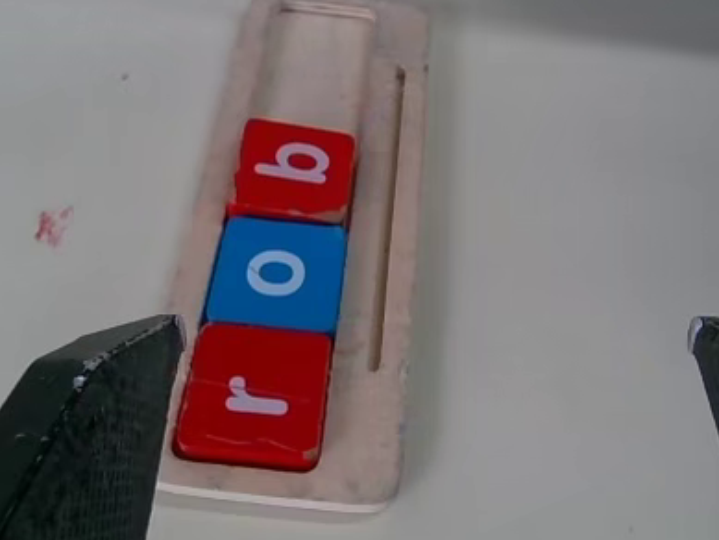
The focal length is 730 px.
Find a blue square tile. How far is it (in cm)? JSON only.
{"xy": [278, 270], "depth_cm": 17.8}
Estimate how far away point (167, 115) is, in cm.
21.0
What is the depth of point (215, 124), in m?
0.210
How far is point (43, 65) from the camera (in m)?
0.215
